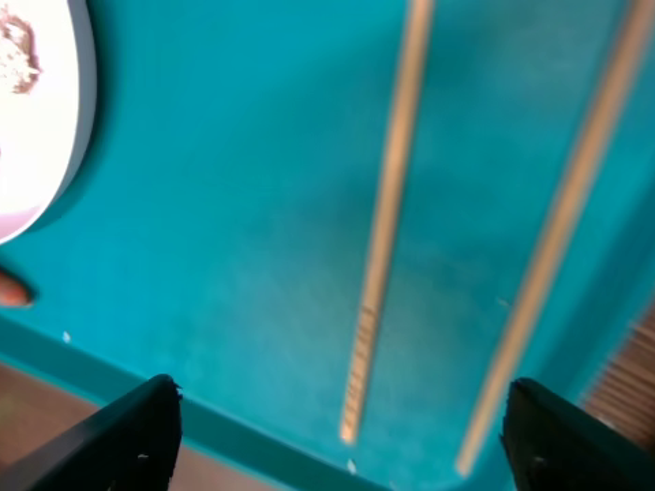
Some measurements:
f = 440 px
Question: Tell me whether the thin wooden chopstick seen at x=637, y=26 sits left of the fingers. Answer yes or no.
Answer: no

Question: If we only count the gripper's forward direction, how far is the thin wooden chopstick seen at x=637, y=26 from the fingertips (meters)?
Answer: 0.080 m

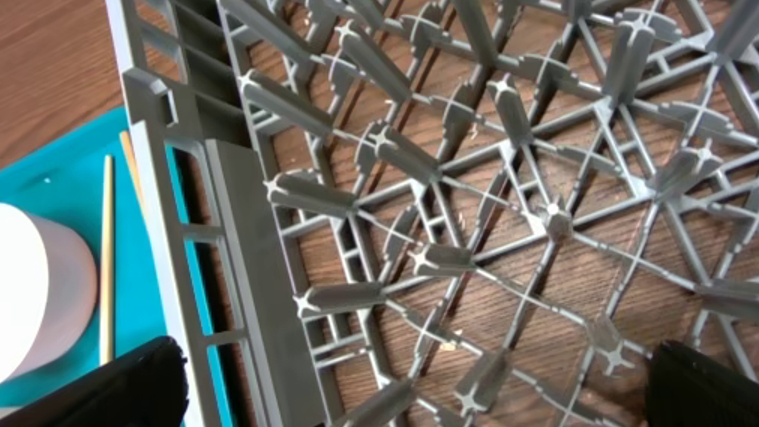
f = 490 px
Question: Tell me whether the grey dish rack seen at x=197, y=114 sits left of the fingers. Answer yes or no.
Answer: yes

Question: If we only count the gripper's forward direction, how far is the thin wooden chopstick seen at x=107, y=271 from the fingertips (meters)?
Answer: 0.208 m

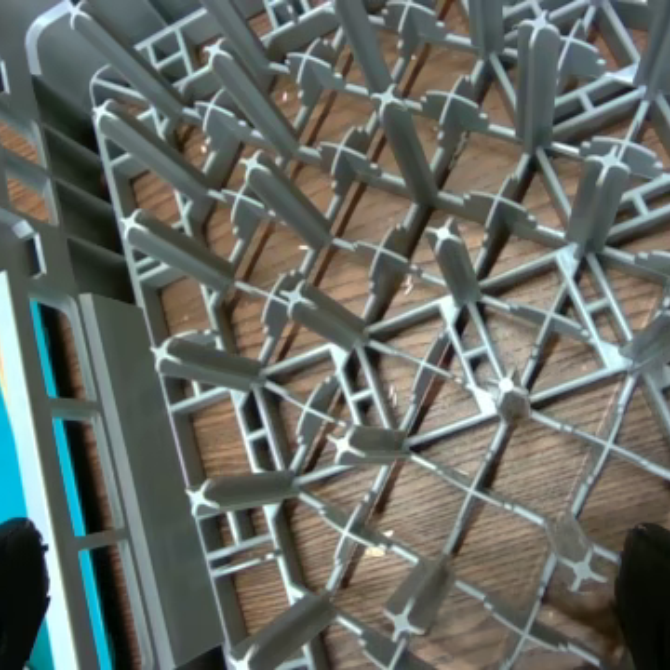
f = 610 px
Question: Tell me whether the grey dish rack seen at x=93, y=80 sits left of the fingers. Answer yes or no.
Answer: yes

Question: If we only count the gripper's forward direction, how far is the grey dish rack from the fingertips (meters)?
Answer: 0.299 m

